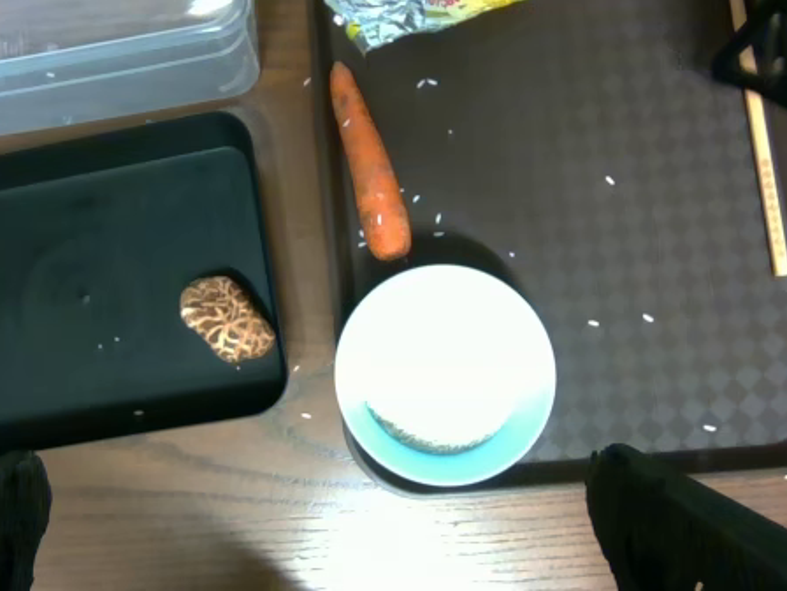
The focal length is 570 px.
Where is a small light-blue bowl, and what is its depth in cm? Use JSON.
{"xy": [487, 312], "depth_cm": 33.0}
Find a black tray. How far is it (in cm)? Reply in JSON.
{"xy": [27, 254], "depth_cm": 38.8}
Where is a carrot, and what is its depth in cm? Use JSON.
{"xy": [382, 211], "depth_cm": 34.5}
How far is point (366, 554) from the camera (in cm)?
35.1
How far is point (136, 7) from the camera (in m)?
0.40
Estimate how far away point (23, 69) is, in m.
0.31
